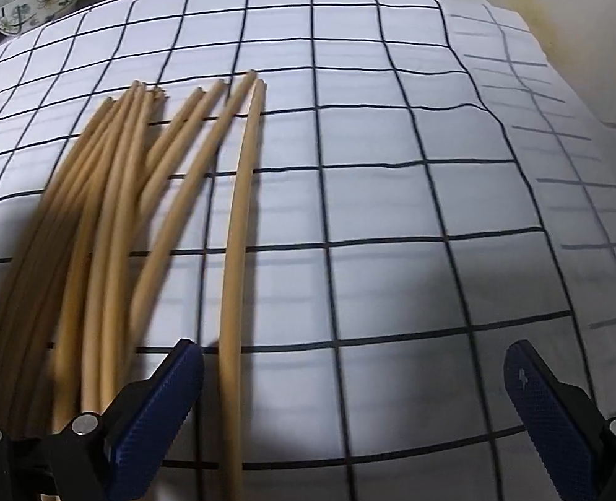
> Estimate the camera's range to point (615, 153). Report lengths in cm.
From where the picture was taken, point (615, 153) is about 18.0cm away.
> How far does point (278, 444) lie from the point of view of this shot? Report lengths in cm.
Point (278, 444) is at a depth of 10.8cm.
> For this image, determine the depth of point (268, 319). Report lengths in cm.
Point (268, 319) is at a depth of 13.0cm.
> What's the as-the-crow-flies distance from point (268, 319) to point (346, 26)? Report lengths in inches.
From point (268, 319) to point (346, 26) it is 8.0in.
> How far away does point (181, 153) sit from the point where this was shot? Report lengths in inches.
Point (181, 153) sits 6.6in from the camera.
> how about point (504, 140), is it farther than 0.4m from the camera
No.
